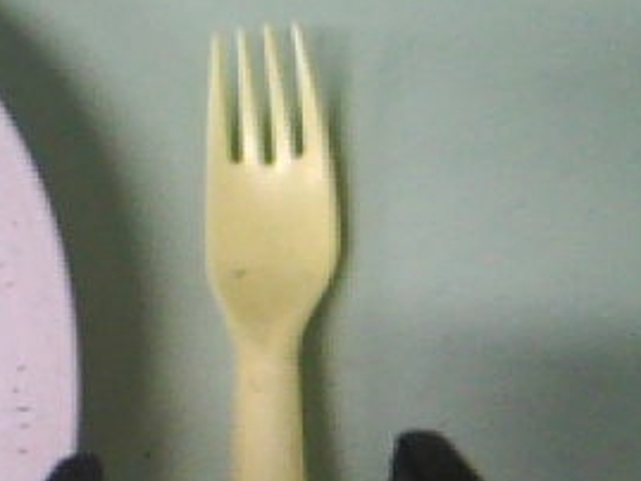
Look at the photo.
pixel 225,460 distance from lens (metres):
0.21
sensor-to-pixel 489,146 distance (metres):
0.21
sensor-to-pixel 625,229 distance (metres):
0.20
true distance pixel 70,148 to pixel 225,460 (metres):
0.07
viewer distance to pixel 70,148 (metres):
0.22
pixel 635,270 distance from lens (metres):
0.20
